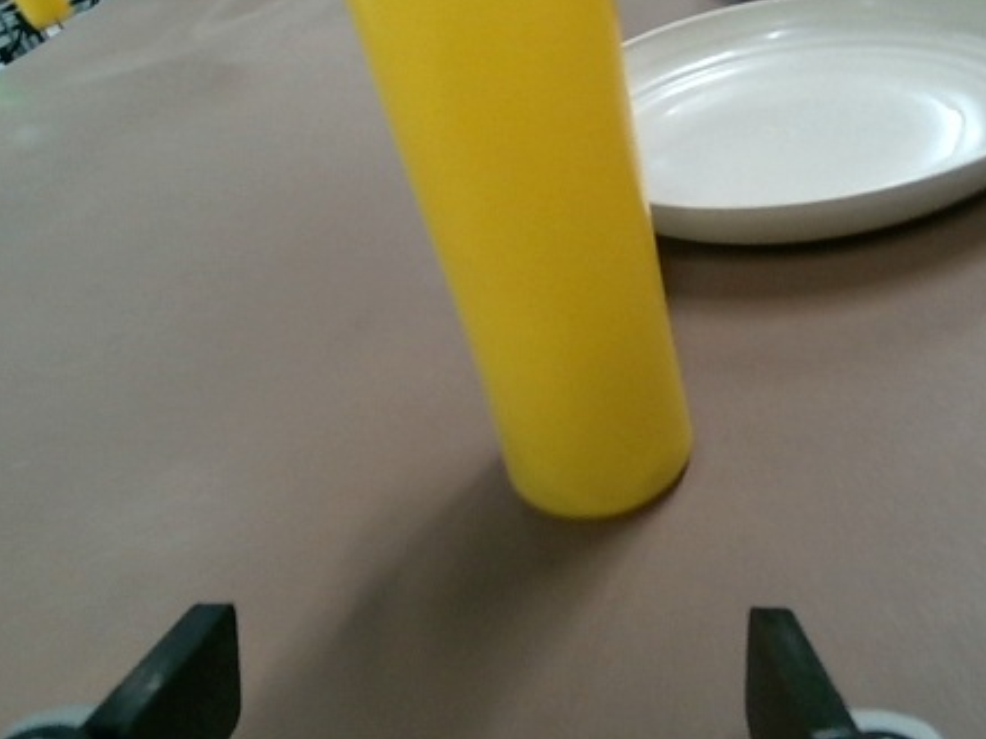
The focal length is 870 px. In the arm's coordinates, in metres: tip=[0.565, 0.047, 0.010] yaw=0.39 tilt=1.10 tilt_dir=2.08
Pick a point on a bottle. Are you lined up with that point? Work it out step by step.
Bottle: pixel (508, 149)
Spot straight below the gripper: (521, 672)
Offset right in the image ≈ 0.023 m
Offset up in the image ≈ 0.034 m
Image right, in the arm's axes = (cos(yaw), sin(yaw)) = (cos(0.39), sin(0.39)) = (0.925, 0.380)
Image up, in the arm's axes = (-sin(yaw), cos(yaw)) = (-0.380, 0.925)
Move = offset right · image right + offset up · image up = 0.023 · (0.925, 0.380) + 0.034 · (-0.380, 0.925) = (0.008, 0.040) m
Goal = tip + move = (0.565, 0.047) + (0.008, 0.040) = (0.573, 0.087) m
Distance to move = √(0.008² + 0.040²) = 0.041 m
Lined up (within 0.02 m)? 0.041 ≥ 0.02, so no
